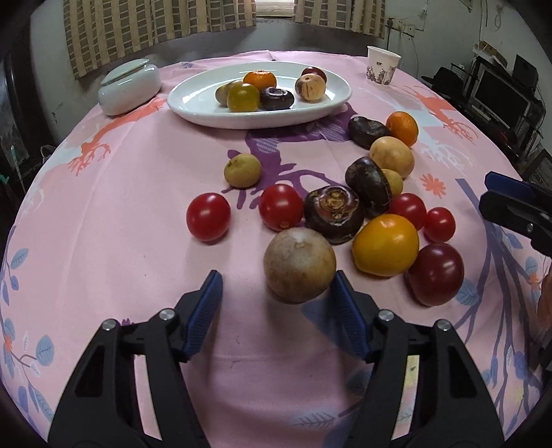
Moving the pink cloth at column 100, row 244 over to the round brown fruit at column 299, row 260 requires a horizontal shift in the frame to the right.
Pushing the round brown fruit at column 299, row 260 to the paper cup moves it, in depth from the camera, farther
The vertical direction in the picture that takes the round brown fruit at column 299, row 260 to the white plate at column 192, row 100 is up.
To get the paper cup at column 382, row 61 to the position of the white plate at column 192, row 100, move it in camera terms 32.8 centimetres to the left, 13.0 centimetres down and 2.7 centimetres back.
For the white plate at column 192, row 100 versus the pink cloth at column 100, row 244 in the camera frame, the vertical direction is up.
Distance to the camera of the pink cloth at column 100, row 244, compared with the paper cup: closer.
